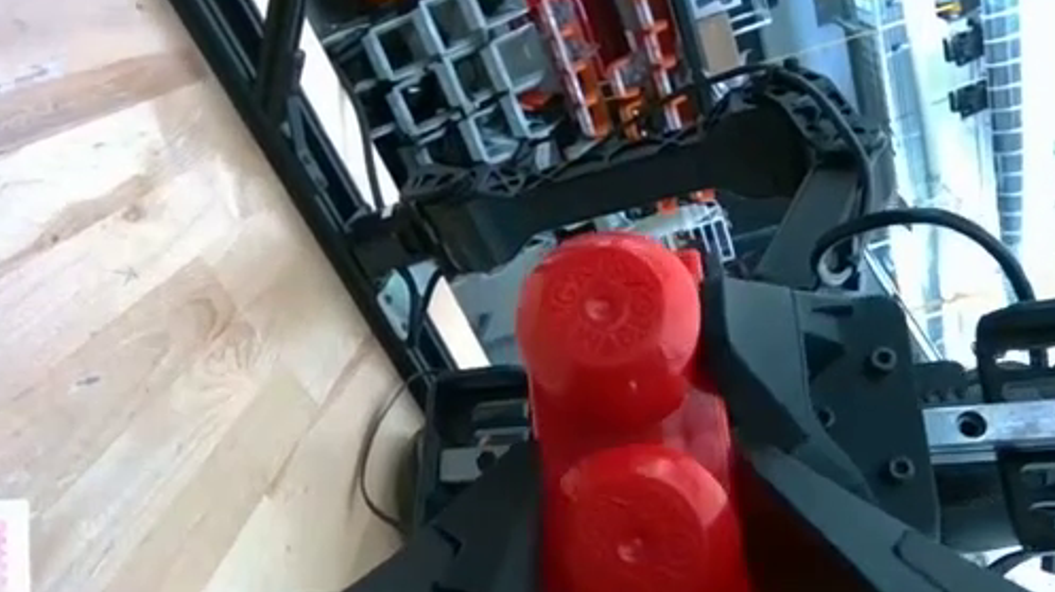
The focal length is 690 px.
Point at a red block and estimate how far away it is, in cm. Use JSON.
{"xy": [646, 573], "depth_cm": 8.4}
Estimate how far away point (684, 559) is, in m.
0.084
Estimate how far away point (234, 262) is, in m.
0.476
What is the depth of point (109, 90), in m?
0.411
